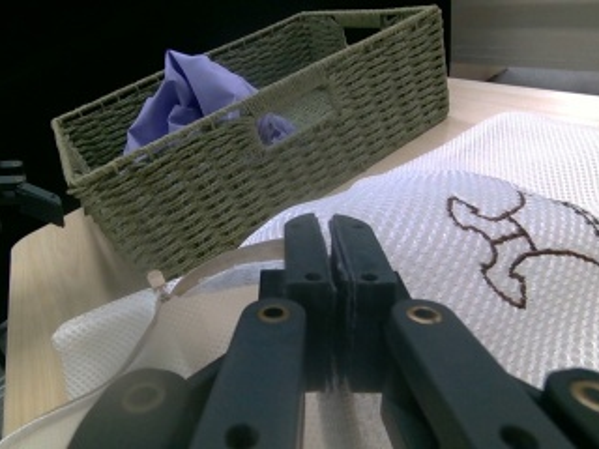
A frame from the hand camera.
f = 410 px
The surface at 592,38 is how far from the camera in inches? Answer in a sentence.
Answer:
The depth is 49.1 inches.
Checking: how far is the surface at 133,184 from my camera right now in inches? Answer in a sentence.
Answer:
The surface at 133,184 sits about 12.2 inches away.
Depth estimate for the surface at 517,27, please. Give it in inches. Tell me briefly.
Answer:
Maybe 54.5 inches.
